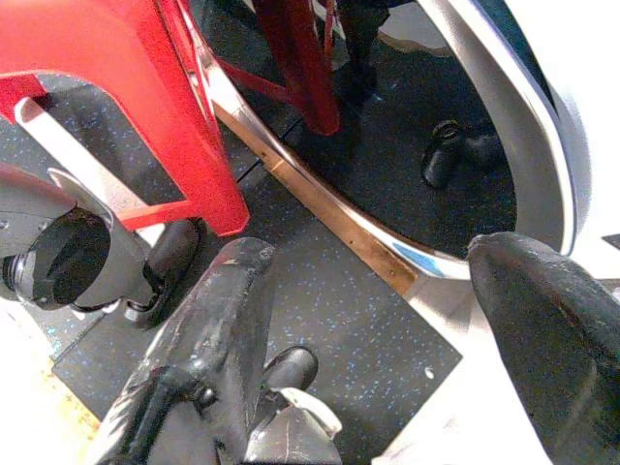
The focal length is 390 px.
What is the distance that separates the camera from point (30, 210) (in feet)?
0.875

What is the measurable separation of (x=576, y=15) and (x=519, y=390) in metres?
0.175

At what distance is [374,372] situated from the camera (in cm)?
66.4

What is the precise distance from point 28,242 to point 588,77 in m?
0.350

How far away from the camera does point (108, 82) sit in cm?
32.2

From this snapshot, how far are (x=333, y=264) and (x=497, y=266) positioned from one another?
1.979 ft

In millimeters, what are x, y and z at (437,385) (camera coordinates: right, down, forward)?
(215, 262, 662)

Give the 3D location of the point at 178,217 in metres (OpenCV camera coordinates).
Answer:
(-0.190, -0.018, 0.570)

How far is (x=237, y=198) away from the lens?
618mm

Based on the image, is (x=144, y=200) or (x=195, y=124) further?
(x=144, y=200)

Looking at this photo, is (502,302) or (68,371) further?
(68,371)

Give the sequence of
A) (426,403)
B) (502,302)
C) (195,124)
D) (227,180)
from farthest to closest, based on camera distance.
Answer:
(426,403)
(227,180)
(195,124)
(502,302)

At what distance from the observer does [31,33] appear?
0.268 metres

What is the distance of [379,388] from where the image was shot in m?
0.661

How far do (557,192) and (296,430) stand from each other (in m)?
0.216

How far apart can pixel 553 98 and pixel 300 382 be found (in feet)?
1.839

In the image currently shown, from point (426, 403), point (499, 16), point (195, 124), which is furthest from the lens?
point (426, 403)

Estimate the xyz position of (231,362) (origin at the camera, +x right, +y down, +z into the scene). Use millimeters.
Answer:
(-12, 21, 61)

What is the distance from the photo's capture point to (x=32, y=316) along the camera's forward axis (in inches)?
26.76

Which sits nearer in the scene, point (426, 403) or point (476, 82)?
point (476, 82)

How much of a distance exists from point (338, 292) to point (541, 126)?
51.0 centimetres

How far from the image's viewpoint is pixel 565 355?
0.214 feet

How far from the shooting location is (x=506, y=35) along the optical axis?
18.7 centimetres
